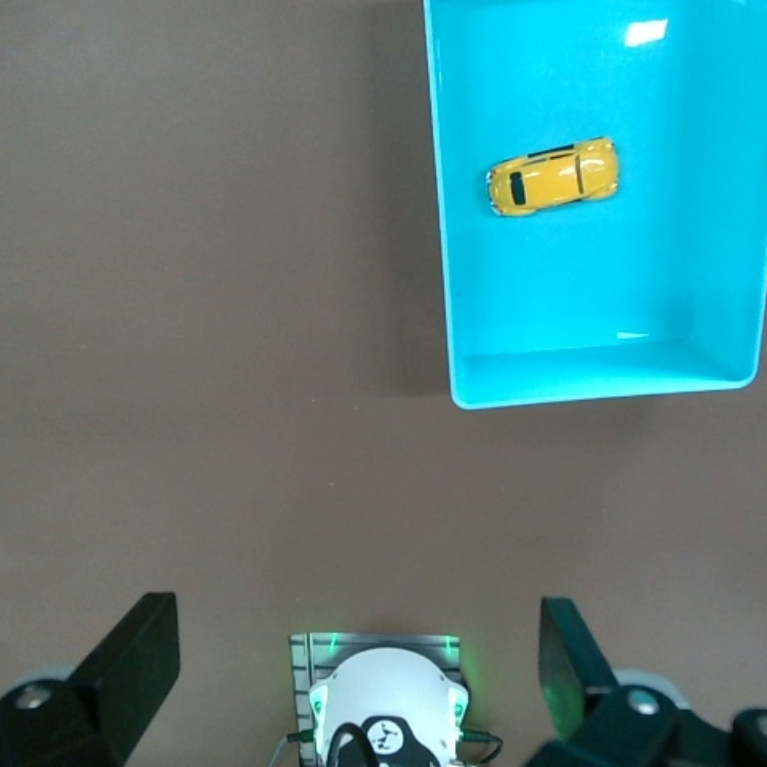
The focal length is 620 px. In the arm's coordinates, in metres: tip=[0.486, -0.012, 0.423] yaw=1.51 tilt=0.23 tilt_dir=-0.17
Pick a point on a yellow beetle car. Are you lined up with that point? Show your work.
Yellow beetle car: at (534, 182)
Going straight down, the gripper lands at: (399, 294)
Offset right in the picture ≈ 0.110 m
Offset up in the picture ≈ 0.097 m
Picture right, in the arm's axes = (cos(yaw), sin(yaw)) = (cos(1.51), sin(1.51)) = (0.061, 0.998)
Picture up, in the arm's axes = (-sin(yaw), cos(yaw)) = (-0.998, 0.061)
Move = offset right × picture right + offset up × picture up = 0.110 × (0.061, 0.998) + 0.097 × (-0.998, 0.061) = (-0.090, 0.116) m
New position = tip + move = (0.486, -0.012) + (-0.090, 0.116) = (0.396, 0.104) m
Distance to move = √((-0.090)² + 0.116²) = 0.147 m
Lined up (within 0.02 m)? 0.147 ≥ 0.02, so no
